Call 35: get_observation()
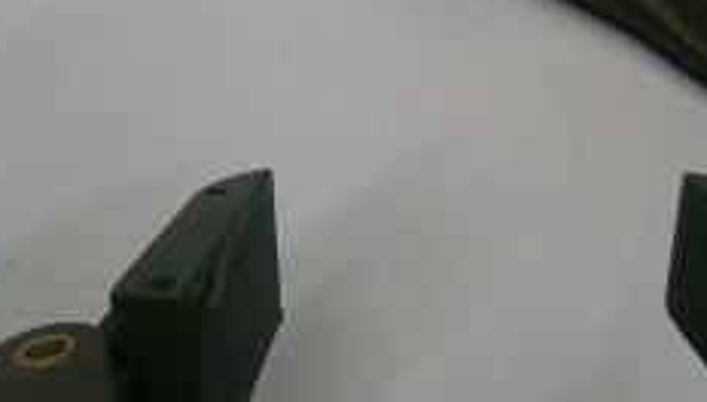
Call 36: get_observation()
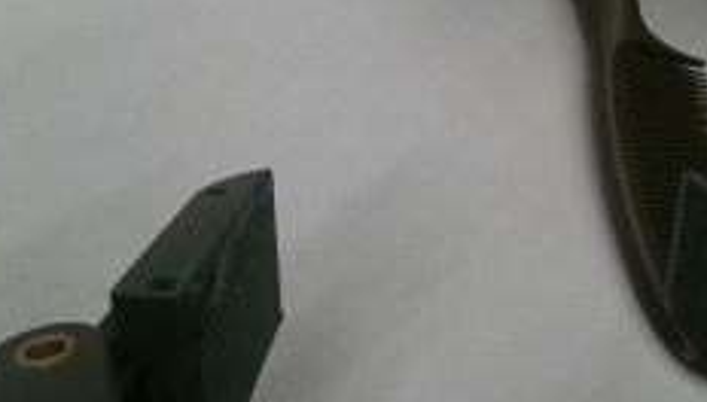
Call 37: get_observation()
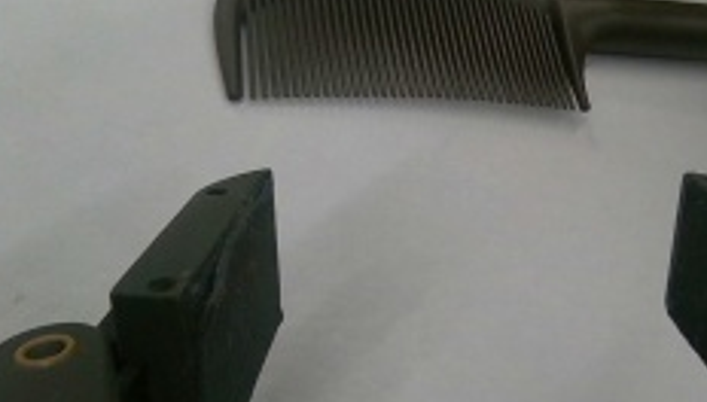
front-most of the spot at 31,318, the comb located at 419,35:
The spot at 31,318
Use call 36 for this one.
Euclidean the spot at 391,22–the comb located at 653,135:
3 in
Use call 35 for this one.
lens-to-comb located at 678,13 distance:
8 in
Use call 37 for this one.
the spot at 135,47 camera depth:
7 in
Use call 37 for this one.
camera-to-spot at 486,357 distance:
6 in
